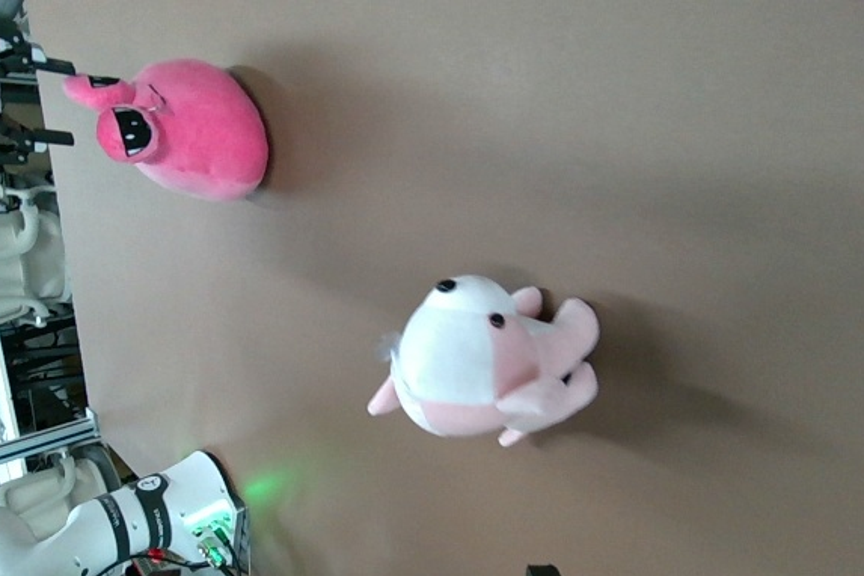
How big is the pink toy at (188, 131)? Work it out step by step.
Real size ≈ 18.3 cm
Edges: (102, 146), (261, 120)
Size in the image = √((261 − 102)² + (146 − 120)²) = 161 px
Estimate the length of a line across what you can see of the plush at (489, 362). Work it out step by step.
Real size ≈ 10.3 cm
Edges: (475, 433), (504, 289)
Size in the image = √((504 − 475)² + (433 − 289)²) = 147 px
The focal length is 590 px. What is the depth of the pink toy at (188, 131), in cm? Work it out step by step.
Distance from the camera = focal length × real size ÷ size in the image = 590 × 18.3 ÷ 161 = 67.1 cm
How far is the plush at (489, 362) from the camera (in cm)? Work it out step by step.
Distance from the camera = focal length × real size ÷ size in the image = 590 × 10.3 ÷ 147 = 41.3 cm
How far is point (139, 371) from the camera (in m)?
1.204
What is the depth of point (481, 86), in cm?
49.7
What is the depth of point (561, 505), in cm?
54.4
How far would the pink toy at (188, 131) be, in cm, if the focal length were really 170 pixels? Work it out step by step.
Distance from the camera = focal length × real size ÷ size in the image = 170 × 18.3 ÷ 161 = 19.3 cm
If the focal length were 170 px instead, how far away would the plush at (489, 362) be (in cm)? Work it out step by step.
Distance from the camera = focal length × real size ÷ size in the image = 170 × 10.3 ÷ 147 = 11.9 cm
